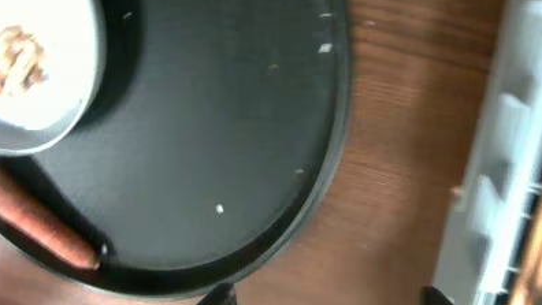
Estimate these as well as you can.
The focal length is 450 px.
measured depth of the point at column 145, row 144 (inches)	13.3
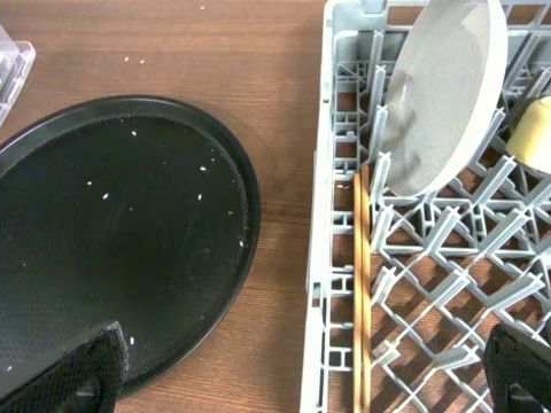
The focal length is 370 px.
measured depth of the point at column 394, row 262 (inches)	13.7
